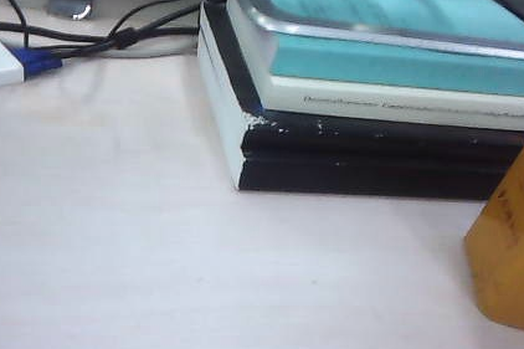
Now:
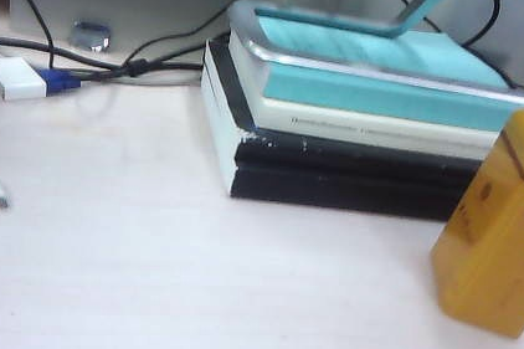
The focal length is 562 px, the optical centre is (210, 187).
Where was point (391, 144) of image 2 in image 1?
[416, 119]
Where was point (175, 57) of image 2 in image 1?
[167, 23]
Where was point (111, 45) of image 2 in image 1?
[94, 12]
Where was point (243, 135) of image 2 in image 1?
[250, 121]
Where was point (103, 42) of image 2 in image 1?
[85, 9]
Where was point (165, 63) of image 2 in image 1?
[156, 30]
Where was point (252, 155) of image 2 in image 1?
[261, 144]
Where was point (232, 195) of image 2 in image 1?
[241, 188]
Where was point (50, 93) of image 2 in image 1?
[28, 77]
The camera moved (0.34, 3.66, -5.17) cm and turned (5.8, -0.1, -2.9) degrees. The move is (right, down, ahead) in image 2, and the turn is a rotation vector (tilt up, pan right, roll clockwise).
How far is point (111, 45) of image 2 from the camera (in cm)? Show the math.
In image 1: (94, 12)
Lens distortion: small
With the camera's turn undone = (94, 12) rotated by (-5.8, 0.1, 2.9) degrees = (105, 67)
Shift in y = 67 - 45 = 22 px
Pixels from centre = 67 - 187 = -120 px
Depth = (focal length * move down - pixels from centre * move ahead) / shift = (562 * 3.66 - (-120) * (-5.17)) / 22 = (2056.92 - 620.4) / 22 = 1436.52 / 22 = 65.3 cm
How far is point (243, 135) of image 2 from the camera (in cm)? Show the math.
In image 1: (250, 121)
Lens distortion: small
With the camera's turn undone = (250, 121) rotated by (-5.8, 0.1, 2.9) degrees = (253, 180)
Shift in y = 180 - 135 = 45 px
Pixels from centre = 180 - 187 = -7 px
Depth = (focal length * move down - pixels from centre * move ahead) / shift = (562 * 3.66 - (-7) * (-5.17)) / 45 = (2056.92 - 36.19) / 45 = 2020.73 / 45 = 44.9 cm
